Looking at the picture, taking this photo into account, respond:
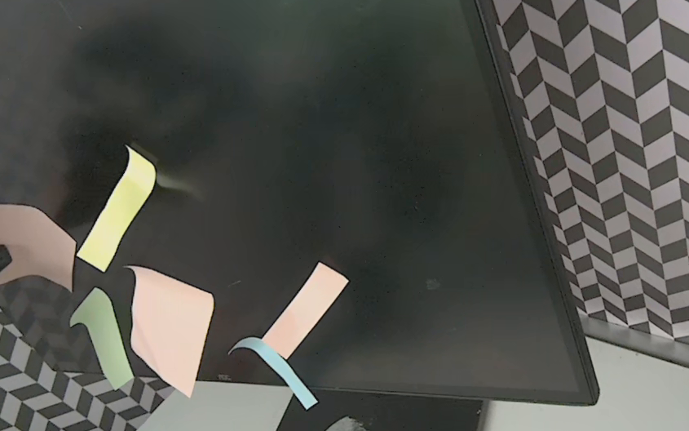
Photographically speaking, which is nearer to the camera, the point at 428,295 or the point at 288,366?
the point at 428,295

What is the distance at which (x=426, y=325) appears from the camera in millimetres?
293

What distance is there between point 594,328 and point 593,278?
0.060 m

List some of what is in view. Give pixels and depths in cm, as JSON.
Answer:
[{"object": "black monitor", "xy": [223, 22], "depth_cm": 26.1}, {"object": "pink sticky note", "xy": [36, 251], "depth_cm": 48.6}]

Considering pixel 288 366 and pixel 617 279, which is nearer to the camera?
pixel 288 366

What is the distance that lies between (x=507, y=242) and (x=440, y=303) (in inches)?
2.26

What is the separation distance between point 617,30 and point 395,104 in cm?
20.8

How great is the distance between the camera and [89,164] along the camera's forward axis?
38.2cm

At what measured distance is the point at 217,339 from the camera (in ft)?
1.359

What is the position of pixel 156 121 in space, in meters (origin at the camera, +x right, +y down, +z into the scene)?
(-0.096, -0.046, 0.323)

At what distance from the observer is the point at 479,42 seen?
0.201 metres

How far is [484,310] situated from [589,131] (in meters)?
0.221

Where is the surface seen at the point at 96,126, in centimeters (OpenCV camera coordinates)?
(-13.8, -4.6, 35.6)

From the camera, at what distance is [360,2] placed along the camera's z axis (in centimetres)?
21.9

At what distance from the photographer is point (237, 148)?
300mm

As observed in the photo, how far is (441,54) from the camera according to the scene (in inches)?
8.33

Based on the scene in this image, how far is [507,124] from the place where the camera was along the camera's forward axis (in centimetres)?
21.0

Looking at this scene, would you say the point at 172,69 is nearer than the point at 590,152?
Yes
